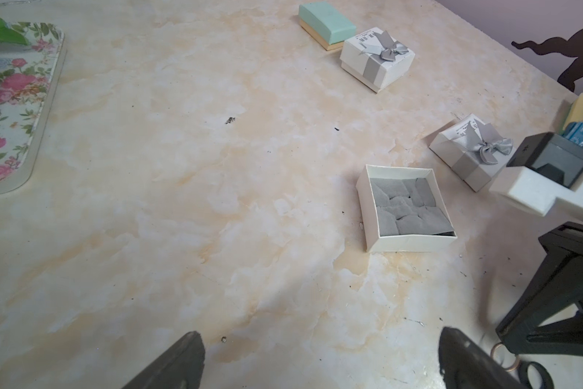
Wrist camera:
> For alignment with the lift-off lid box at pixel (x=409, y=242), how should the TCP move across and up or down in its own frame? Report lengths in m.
Right 0.081 metres and down 0.038 metres
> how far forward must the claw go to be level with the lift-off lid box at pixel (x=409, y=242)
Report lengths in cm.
12.0 centimetres
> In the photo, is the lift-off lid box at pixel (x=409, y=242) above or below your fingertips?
Above
